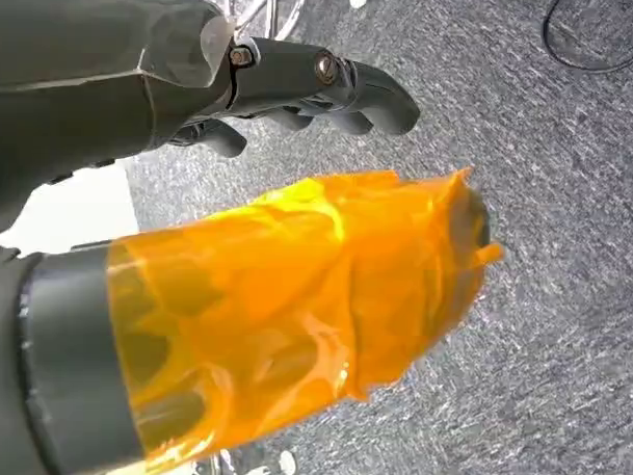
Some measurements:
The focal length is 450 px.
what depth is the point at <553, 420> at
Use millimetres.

549

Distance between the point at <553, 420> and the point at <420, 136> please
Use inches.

16.9

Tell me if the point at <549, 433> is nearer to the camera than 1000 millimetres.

yes

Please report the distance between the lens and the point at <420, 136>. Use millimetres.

701

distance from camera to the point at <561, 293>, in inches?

21.5

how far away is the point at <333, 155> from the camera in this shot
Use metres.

0.850

